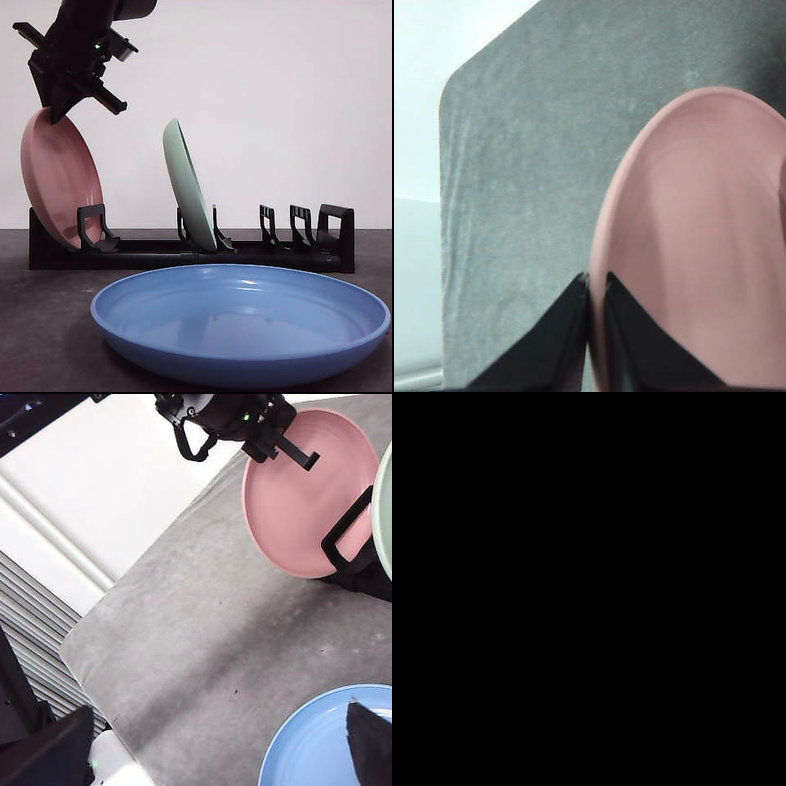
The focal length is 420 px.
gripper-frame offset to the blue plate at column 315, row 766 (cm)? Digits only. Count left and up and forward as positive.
(-9.4, -22.0, 23.4)
